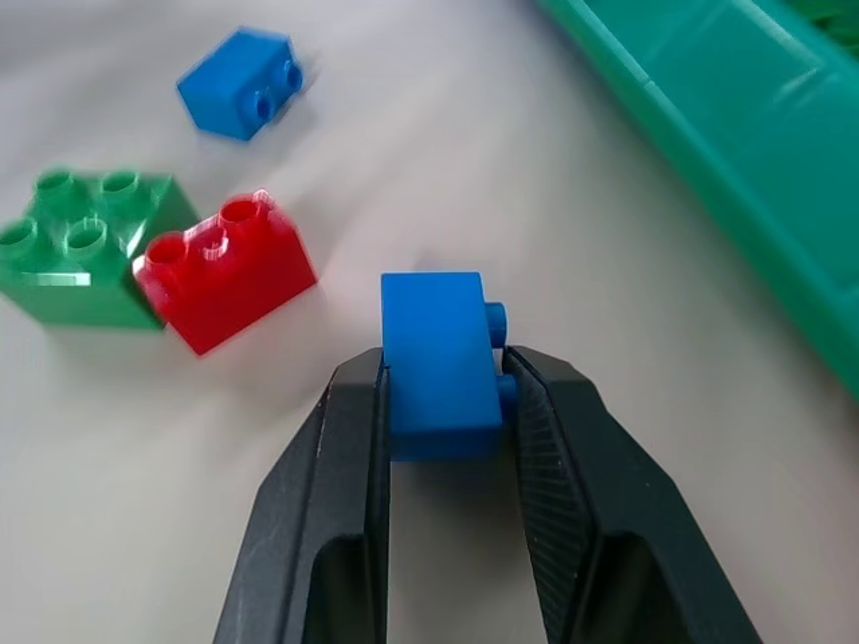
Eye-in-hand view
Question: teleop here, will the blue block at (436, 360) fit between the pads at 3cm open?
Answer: yes

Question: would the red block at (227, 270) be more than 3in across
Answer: no

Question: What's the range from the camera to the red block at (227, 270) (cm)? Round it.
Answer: 11cm

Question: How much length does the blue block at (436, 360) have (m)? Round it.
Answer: 0.03m

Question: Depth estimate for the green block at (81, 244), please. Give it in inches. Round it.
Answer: 4in

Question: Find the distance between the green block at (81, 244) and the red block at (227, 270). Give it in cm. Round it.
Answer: 3cm

